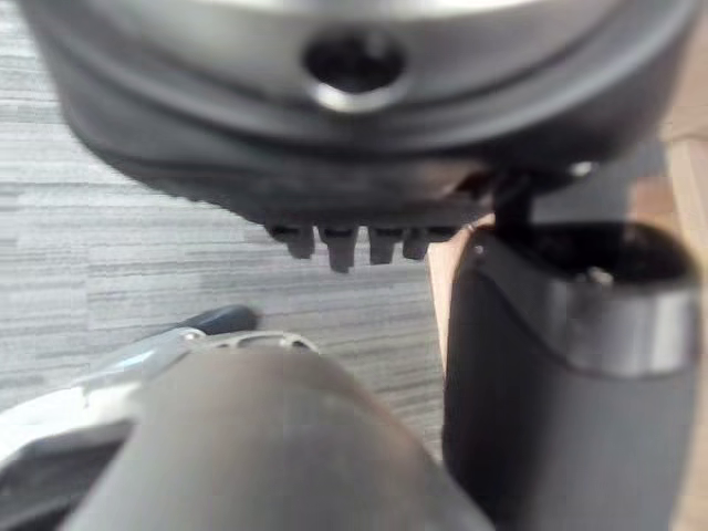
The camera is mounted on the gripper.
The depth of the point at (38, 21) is 4cm.
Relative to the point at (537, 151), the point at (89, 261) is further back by 45cm.
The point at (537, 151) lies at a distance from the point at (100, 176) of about 67cm.
